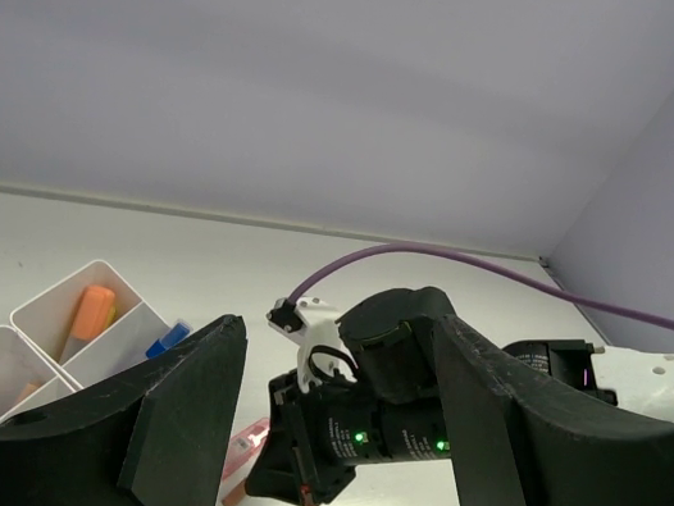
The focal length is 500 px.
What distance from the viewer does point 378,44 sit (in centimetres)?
70.0

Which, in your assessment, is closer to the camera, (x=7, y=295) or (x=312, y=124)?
(x=7, y=295)

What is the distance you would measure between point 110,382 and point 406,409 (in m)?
0.244

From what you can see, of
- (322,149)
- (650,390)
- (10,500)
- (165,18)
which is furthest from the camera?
(322,149)

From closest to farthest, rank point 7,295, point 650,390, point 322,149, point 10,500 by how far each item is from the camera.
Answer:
point 10,500 < point 650,390 < point 7,295 < point 322,149

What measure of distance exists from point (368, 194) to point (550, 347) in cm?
56.7

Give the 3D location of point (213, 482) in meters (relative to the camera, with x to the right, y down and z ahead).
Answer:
(-0.029, 0.054, 0.117)

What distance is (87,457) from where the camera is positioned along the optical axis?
0.065 m

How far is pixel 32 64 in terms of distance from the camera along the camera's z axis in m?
0.609

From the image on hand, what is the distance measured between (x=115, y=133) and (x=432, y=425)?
23.00 inches

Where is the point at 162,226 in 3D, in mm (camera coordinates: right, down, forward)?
(-240, -37, 701)

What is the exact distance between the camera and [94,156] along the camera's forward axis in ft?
2.284

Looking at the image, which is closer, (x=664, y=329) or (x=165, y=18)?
(x=165, y=18)

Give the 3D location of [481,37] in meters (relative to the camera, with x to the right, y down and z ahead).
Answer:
(0.212, -0.316, 0.733)

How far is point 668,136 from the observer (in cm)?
88.0

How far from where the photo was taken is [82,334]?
0.402m

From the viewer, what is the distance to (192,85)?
672mm

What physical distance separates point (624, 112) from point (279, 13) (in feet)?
2.123

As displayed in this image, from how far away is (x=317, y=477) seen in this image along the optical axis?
34.9 centimetres

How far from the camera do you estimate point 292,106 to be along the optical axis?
2.381ft

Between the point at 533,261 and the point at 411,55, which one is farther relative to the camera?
the point at 533,261

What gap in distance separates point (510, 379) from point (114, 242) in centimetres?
63.5

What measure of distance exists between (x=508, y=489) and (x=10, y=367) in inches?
14.90
